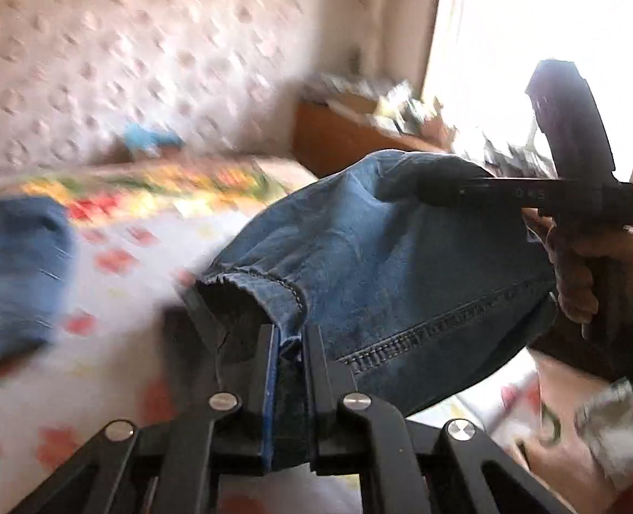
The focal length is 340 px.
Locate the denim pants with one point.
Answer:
(381,258)

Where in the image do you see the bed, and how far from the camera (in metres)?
(139, 269), 0.373 metres

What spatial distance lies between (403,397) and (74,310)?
32.8cm

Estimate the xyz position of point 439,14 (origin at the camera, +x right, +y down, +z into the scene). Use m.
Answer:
(0.788, -1.466, 1.574)

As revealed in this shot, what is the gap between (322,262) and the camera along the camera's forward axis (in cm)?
15.6

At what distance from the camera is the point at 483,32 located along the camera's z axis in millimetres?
1504

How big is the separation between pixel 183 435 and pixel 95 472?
2.3 centimetres

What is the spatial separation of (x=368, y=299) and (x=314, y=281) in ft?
0.09

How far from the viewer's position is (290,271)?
0.476 ft

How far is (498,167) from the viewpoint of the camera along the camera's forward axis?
1415 mm

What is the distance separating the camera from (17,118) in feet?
4.02

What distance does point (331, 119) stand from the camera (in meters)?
2.00

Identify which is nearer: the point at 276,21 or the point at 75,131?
the point at 75,131

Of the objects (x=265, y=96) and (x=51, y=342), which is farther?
(x=265, y=96)

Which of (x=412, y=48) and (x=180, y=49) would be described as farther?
(x=412, y=48)

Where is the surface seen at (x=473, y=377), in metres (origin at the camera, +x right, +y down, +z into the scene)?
(0.089, 0.068, 0.168)

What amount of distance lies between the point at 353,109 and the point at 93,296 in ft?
6.19

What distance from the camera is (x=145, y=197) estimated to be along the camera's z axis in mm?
1102

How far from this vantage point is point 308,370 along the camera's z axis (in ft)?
0.30
